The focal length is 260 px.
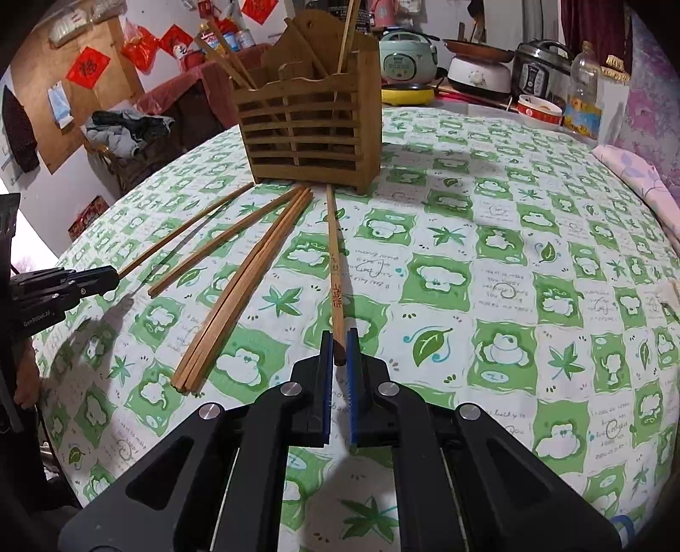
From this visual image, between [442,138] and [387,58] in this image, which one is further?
[387,58]

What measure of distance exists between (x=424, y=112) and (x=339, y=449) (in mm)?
579

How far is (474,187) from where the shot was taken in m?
0.238

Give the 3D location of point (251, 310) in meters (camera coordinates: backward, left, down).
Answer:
(-0.164, 0.059, 0.025)

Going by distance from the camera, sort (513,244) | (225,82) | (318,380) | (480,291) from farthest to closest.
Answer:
(225,82) > (513,244) > (480,291) > (318,380)

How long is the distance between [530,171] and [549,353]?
0.860 ft

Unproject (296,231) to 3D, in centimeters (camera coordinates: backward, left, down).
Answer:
(-21.7, 3.7, -3.4)

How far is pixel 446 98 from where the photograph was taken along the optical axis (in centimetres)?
66.5

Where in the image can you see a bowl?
[540,111]

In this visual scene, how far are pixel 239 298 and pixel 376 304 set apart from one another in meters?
0.091

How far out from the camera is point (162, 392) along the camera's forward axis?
12.4cm

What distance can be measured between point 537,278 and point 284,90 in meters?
0.264

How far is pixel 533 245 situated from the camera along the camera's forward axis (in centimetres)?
17.2

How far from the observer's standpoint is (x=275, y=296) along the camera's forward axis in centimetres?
17.0

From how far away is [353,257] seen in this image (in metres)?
0.187

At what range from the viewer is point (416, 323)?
0.476 ft

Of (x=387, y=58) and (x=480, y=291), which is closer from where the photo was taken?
(x=480, y=291)

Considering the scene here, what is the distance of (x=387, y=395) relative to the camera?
70 millimetres
